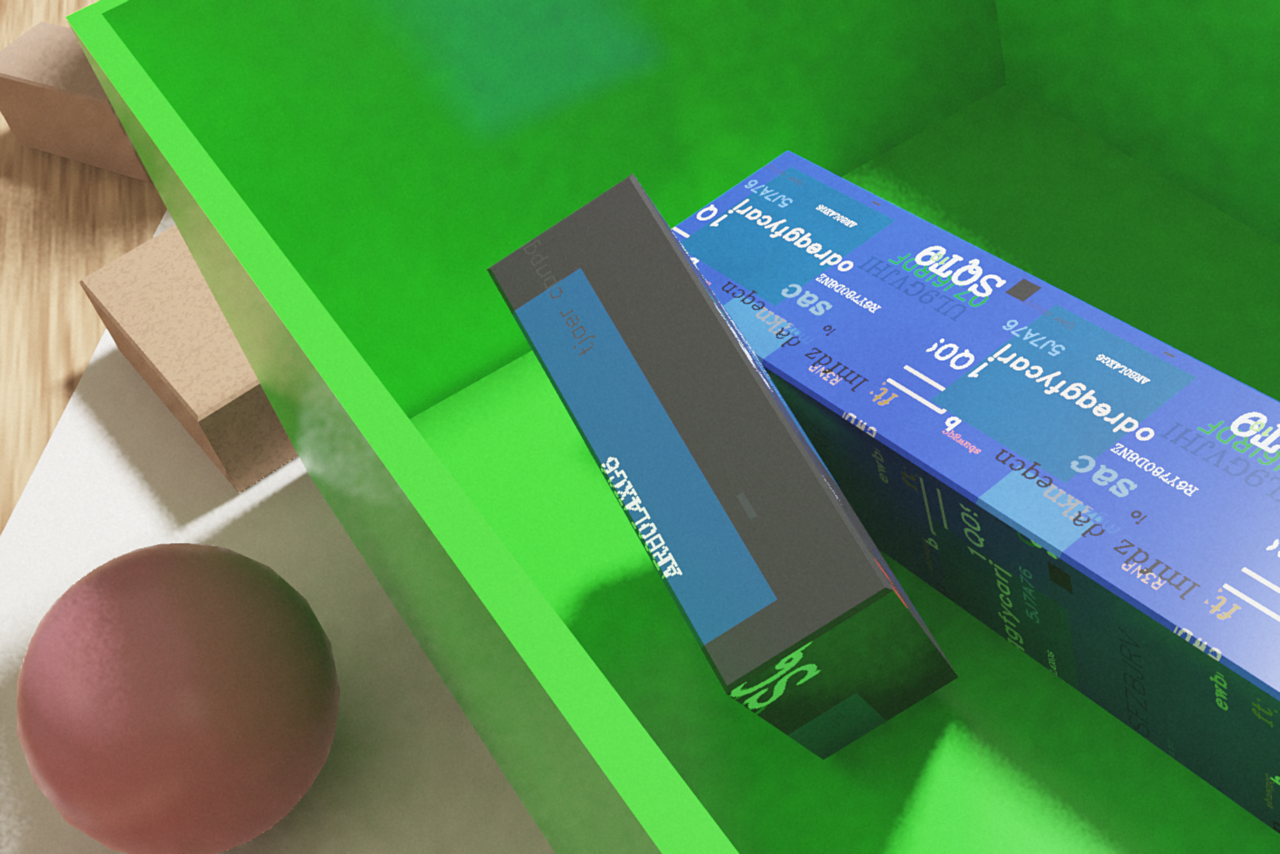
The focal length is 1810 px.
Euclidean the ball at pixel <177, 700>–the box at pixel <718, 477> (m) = 0.104
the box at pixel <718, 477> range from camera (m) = 0.262
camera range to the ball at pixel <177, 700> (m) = 0.301
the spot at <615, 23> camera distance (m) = 0.384
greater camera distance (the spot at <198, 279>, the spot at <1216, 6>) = spot at <198, 279>
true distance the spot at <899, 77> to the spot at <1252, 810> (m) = 0.206
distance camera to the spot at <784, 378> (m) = 0.335
